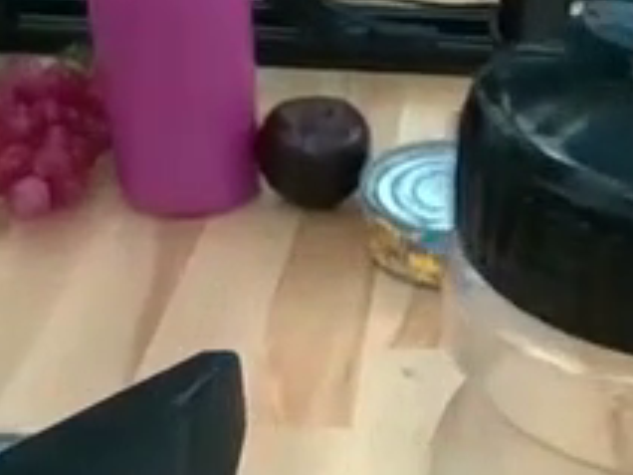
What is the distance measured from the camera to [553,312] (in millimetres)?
120

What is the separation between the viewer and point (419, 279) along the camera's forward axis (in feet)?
1.44

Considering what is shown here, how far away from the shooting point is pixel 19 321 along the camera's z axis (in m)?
0.44

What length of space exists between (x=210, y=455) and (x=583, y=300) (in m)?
0.05

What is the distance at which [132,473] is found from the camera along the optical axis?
0.09m

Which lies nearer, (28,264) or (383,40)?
(28,264)

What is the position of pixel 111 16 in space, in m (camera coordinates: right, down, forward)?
(-0.087, -0.097, 0.452)

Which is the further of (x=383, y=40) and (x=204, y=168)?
(x=383, y=40)

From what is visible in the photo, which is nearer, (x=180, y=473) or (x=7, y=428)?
(x=180, y=473)

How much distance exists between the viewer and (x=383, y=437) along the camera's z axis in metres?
0.36

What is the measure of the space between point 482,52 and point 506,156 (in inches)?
20.78

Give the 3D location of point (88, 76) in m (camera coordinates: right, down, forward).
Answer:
(-0.117, -0.086, 0.549)

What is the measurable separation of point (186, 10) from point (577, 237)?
14.02 inches

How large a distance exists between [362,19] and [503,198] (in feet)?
1.78

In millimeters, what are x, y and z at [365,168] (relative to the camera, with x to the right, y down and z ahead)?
(26, -34, 489)

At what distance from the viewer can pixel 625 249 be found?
0.11 m

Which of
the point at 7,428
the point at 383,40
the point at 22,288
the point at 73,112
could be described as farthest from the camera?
the point at 383,40

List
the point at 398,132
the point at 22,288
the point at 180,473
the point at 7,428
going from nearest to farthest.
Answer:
the point at 180,473 → the point at 7,428 → the point at 22,288 → the point at 398,132

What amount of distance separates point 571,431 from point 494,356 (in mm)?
15

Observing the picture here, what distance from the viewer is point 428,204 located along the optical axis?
17.47 inches

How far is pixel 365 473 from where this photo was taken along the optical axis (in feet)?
1.15

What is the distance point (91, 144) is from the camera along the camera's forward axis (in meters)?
0.54
